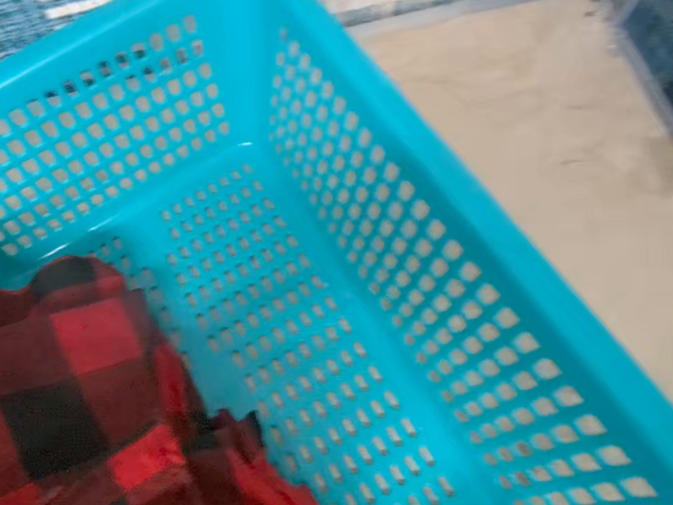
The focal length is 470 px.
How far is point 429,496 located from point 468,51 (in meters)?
0.279

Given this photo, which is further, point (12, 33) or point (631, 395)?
point (12, 33)

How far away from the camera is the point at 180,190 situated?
30.7cm

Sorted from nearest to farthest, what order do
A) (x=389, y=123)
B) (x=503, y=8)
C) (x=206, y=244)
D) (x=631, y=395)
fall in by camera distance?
(x=631, y=395), (x=389, y=123), (x=206, y=244), (x=503, y=8)

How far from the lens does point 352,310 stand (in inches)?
10.96

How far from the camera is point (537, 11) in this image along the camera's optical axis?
386mm

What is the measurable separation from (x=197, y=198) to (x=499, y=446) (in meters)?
0.216

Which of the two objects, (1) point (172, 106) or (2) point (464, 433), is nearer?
(2) point (464, 433)

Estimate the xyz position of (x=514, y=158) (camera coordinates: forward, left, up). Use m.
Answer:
(0.330, -0.106, 0.054)

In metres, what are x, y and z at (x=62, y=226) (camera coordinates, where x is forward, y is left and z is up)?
(0.278, 0.178, 0.016)

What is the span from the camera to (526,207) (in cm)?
31.5

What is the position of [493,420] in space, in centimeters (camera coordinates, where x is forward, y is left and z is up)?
(22.3, -6.6, -7.0)

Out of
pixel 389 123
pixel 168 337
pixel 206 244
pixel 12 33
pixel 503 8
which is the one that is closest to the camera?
pixel 389 123

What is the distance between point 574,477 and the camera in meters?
0.197

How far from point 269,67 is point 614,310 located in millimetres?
228

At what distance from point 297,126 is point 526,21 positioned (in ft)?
0.677

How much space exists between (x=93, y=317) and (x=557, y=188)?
0.916ft

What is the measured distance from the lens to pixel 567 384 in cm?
17.7

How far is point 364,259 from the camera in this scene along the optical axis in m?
0.263

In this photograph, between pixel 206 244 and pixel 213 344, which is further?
pixel 206 244

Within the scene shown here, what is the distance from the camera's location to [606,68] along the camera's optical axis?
0.364m

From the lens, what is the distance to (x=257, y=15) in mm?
263

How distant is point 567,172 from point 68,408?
1.017ft
